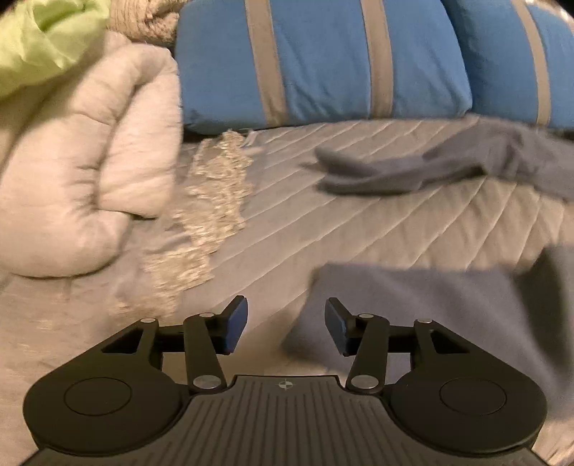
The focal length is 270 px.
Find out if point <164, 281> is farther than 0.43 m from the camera No
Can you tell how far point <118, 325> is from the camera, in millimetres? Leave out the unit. 232
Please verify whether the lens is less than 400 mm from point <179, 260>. Yes
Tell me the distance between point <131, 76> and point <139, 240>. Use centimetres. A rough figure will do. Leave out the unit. 26
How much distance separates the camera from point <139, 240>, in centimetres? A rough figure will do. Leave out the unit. 32
